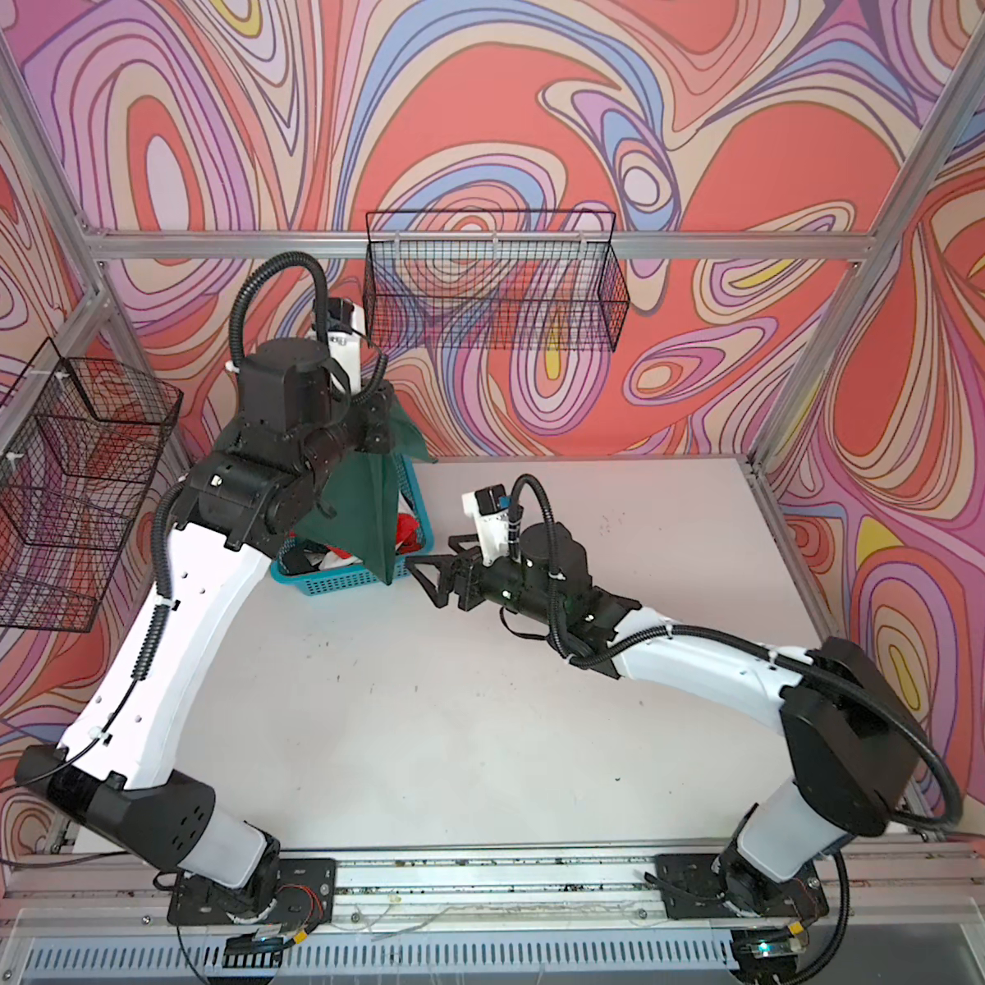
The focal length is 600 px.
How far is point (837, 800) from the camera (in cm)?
46.7
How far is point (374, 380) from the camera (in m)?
0.534
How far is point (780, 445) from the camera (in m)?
1.230
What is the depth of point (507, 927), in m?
0.723
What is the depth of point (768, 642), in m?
0.988
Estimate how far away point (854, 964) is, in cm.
69.3
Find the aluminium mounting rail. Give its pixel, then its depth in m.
(574, 921), 0.729 m
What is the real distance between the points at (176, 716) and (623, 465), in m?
1.058
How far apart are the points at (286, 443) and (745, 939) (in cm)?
78.4
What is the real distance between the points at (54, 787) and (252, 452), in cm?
27.9
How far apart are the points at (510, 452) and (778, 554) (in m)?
0.548
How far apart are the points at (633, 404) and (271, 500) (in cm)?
92.6
